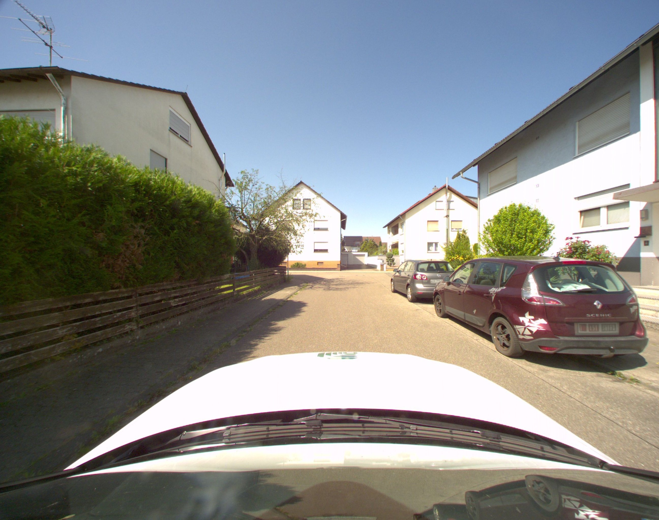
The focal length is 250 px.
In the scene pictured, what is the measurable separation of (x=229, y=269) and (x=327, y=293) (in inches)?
183

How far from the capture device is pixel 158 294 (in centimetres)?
568

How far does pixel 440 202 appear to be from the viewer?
104ft

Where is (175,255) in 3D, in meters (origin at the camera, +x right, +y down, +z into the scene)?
(-3.41, -0.07, 5.29)

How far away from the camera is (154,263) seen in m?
4.86

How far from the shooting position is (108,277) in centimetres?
383

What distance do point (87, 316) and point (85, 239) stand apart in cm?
119

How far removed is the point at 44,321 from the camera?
3153 mm

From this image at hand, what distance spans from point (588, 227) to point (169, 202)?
42.8 feet

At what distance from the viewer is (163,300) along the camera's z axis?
5.74 m

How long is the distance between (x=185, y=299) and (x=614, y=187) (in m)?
13.2

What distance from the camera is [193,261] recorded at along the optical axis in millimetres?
5950

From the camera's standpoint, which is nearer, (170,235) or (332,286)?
(170,235)

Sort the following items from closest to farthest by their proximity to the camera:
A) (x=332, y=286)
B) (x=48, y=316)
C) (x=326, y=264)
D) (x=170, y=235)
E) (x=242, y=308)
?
(x=48, y=316), (x=170, y=235), (x=242, y=308), (x=332, y=286), (x=326, y=264)

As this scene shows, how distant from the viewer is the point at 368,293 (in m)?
11.1

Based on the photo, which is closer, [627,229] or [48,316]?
[48,316]

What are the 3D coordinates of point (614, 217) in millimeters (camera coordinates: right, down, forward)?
(9219, -1320, 8113)

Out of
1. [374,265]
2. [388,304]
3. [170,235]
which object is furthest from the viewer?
[374,265]

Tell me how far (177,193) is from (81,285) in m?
2.32

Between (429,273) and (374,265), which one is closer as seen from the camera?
(429,273)

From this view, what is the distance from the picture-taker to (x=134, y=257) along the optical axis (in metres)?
4.37

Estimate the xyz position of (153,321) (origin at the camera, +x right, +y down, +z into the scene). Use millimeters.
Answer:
(-3614, 1248, 4937)

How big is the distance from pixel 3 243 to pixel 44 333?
3.94 ft
